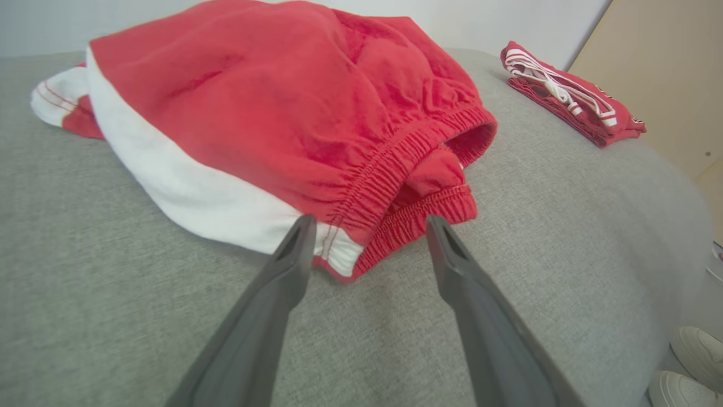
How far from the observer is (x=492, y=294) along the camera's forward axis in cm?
7.1

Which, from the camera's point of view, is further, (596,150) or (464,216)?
(596,150)

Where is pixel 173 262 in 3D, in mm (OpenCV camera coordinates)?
(-82, 21, 115)

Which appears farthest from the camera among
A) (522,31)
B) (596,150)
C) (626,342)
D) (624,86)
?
(624,86)

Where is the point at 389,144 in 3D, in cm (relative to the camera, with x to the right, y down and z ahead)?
(1.2, -3.2, 12.3)

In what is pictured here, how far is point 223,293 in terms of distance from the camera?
0.113m

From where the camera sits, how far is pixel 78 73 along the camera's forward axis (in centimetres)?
15.1

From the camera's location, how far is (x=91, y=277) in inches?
4.05

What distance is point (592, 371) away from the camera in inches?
5.43

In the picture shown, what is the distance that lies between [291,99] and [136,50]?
8.4 cm

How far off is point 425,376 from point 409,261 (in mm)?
54

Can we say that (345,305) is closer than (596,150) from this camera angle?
Yes

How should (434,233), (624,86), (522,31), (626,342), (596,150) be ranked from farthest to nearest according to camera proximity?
1. (624,86)
2. (522,31)
3. (596,150)
4. (626,342)
5. (434,233)

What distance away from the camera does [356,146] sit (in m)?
0.118

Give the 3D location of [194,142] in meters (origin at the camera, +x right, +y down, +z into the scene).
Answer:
(-0.074, -0.031, 0.117)

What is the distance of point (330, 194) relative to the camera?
11.2 centimetres

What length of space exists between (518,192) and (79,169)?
276 mm

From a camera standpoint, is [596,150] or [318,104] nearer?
[318,104]

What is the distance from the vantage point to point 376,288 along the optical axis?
13.3 cm

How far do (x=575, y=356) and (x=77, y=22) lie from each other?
2.086 ft

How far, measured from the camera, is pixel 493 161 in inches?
8.85

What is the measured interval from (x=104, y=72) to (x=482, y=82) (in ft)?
1.218

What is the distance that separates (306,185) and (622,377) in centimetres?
19.5
